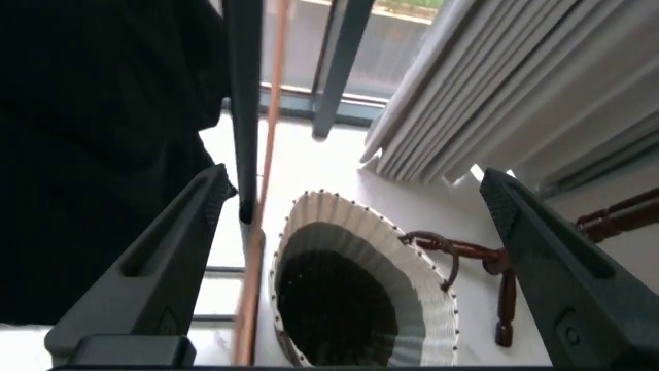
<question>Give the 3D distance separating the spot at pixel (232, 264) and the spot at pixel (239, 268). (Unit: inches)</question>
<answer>1.2 inches.</answer>
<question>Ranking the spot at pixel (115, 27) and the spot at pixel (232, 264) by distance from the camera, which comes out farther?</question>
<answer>The spot at pixel (232, 264).</answer>
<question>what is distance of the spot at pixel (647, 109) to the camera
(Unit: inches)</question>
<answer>40.3 inches.</answer>
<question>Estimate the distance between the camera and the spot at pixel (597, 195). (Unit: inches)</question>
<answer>50.6 inches.</answer>
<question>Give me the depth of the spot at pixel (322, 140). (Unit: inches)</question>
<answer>52.7 inches.</answer>
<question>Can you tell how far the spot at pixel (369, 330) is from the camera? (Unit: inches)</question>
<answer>41.4 inches.</answer>
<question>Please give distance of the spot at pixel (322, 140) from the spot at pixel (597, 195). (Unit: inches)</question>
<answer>43.3 inches.</answer>
